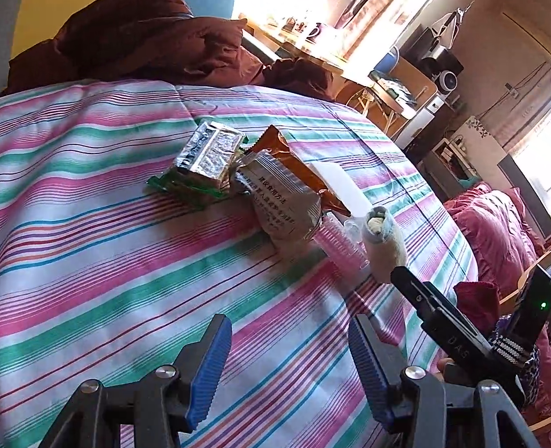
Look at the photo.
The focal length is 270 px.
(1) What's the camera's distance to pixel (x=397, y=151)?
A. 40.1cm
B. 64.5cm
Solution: B
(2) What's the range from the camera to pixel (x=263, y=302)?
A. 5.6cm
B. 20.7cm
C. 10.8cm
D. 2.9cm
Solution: B
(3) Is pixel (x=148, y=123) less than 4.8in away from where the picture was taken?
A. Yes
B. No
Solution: B
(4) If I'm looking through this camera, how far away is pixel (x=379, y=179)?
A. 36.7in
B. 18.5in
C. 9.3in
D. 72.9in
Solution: B
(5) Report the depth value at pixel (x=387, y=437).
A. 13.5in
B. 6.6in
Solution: B
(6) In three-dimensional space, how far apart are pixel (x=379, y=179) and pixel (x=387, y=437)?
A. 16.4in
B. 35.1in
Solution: A
